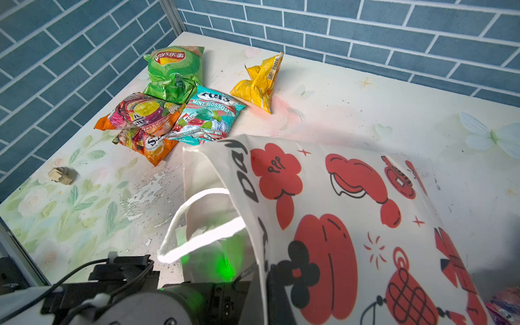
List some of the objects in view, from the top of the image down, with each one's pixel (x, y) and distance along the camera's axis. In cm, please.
green chip bag: [174, 72], 44.5 cm
yellow snack bag: [258, 91], 40.9 cm
teal candy bag: [209, 115], 39.5 cm
orange candy bag: [156, 117], 38.3 cm
orange candy bag: [155, 149], 39.4 cm
small beige plastic part: [56, 175], 41.2 cm

